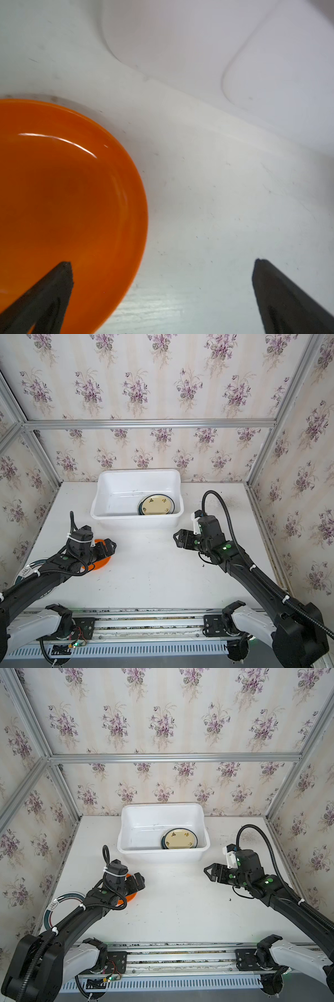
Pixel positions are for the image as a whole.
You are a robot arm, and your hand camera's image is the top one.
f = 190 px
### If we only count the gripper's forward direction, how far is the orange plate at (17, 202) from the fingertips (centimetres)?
3.9

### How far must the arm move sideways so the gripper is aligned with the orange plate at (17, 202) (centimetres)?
9.8 left

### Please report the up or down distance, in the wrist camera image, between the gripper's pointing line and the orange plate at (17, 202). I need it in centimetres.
1.1 up

